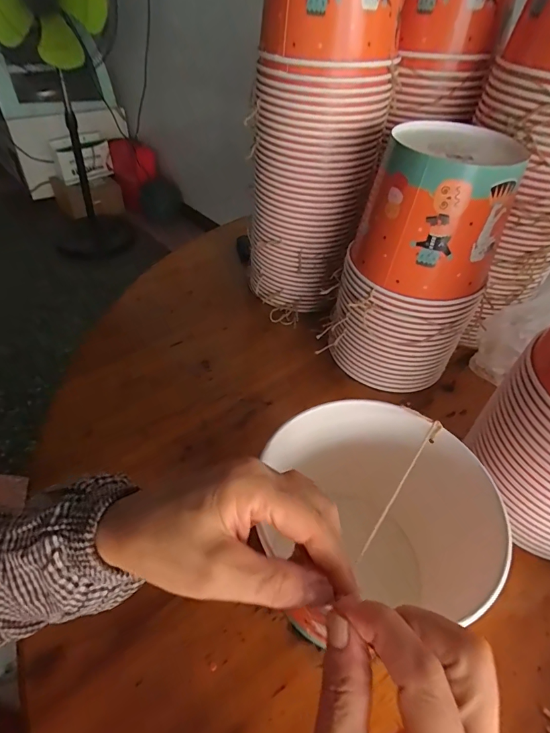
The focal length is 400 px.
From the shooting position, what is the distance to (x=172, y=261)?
70.5 cm

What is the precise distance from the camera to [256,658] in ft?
1.015

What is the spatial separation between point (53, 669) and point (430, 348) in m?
0.462

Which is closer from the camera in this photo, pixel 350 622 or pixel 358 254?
pixel 350 622

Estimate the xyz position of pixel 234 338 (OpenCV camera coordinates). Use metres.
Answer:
(-0.059, -0.040, 0.579)

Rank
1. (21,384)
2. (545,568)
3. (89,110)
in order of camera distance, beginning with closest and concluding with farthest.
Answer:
(545,568) < (21,384) < (89,110)

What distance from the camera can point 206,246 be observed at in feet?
2.465

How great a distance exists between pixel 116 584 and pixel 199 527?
0.086m

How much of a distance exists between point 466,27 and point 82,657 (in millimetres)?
723

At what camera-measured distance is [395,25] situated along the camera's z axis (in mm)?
415

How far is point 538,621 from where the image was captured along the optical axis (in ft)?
1.124

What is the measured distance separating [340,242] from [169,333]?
272 millimetres

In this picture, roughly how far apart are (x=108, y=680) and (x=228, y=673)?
0.086 meters

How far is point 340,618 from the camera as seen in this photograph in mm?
166

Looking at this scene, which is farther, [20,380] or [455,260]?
[20,380]

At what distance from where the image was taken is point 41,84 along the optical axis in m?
2.117

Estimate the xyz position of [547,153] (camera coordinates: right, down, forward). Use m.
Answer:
(0.282, -0.220, 0.417)

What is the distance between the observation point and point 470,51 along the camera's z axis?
46.4 cm

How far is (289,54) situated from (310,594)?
0.486 m

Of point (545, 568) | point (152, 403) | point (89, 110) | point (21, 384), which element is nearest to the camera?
point (545, 568)

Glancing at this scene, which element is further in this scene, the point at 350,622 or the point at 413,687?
the point at 350,622

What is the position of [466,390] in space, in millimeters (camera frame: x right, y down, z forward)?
(249, 31, 524)

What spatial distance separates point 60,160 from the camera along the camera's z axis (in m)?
2.250
